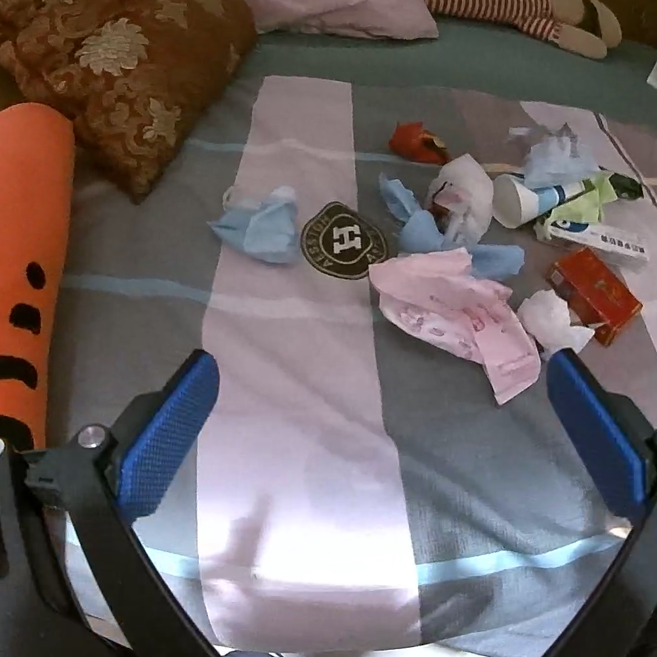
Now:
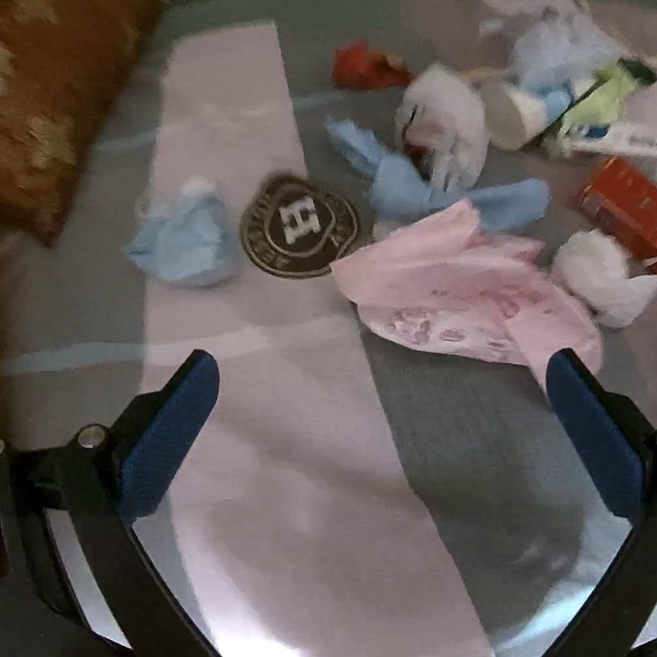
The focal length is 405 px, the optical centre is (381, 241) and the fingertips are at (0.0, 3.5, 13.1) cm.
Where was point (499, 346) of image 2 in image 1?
[467, 347]
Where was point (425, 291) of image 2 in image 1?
[426, 294]
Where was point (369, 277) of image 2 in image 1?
[393, 274]
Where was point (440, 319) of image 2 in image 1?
[431, 318]
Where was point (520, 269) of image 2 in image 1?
[491, 295]
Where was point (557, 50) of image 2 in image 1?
[560, 160]
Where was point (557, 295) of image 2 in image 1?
[514, 320]
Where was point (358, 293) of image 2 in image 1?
[383, 284]
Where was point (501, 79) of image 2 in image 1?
[512, 174]
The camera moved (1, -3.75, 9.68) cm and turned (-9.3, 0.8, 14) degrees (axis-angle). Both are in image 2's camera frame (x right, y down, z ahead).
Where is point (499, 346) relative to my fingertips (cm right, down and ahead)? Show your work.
In image 1: (467, 347)
Lens distortion: small
Corrected for the turn = (467, 347) rotated by (9.3, -0.8, -14) degrees = (474, 257)
Disparity in y = 257 - 346 = -89 px
Pixels from centre = 257 - 241 = 16 px
Depth = (focal length * move down - pixels from centre * move ahead) / disparity = (405 * (-3.75) - 16 * 9.68) / (-89) = (-1518.75 - 154.88) / (-89) = -1673.63 / (-89) = 18.8 cm
Right of the camera: about 5.9 cm
Down from the camera: about 5.2 cm
Offset = (right, down, depth) - fingertips = (5.9, 5.2, 18.8) - (0.0, 3.5, 13.1) = (5.9, 1.7, 5.7) cm
If I closed now, would that point be between the fingertips? no
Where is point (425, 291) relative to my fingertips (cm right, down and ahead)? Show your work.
In image 1: (426, 294)
Lens distortion: small
Corrected for the turn = (426, 294) rotated by (9.3, -0.8, -14) degrees = (424, 217)
Disparity in y = 217 - 291 = -74 px
Pixels from centre = 217 - 241 = -24 px
Depth = (focal length * move down - pixels from centre * move ahead) / disparity = (405 * (-3.75) - (-24) * 9.68) / (-74) = (-1518.75 - (-232.32)) / (-74) = -1286.43 / (-74) = 17.4 cm
Right of the camera = (x - centre x) * depth / focal length = (425 - 381) * 17.4 / 405 = 1.9 cm
Down from the camera = (y - centre y) * depth / focal length = (291 - 241) * 17.4 / 405 = 2.1 cm
Offset = (right, down, depth) - fingertips = (1.9, 2.1, 17.4) - (0.0, 3.5, 13.1) = (1.9, -1.4, 4.3) cm
If I closed now, would that point be between the fingertips? no
